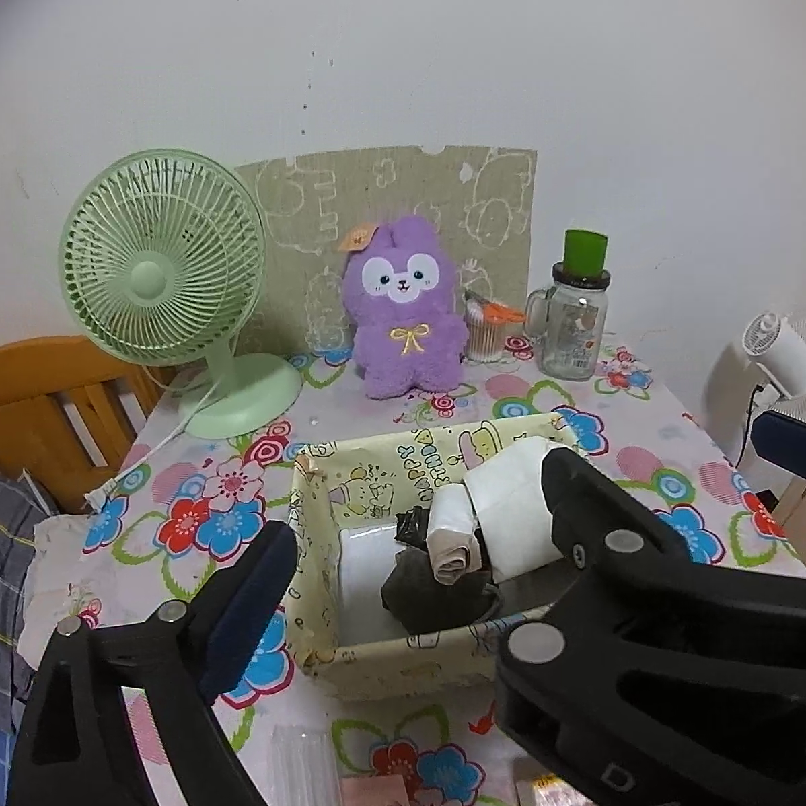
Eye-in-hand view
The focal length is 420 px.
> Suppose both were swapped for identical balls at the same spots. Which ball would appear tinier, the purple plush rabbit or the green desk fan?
the purple plush rabbit
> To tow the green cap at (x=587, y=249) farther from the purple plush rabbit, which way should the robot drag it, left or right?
right
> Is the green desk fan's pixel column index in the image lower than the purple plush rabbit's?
yes
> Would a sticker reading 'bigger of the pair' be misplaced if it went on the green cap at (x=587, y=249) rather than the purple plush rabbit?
yes
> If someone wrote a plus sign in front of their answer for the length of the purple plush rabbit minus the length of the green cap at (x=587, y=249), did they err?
no
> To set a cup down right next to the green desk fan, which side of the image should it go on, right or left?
left
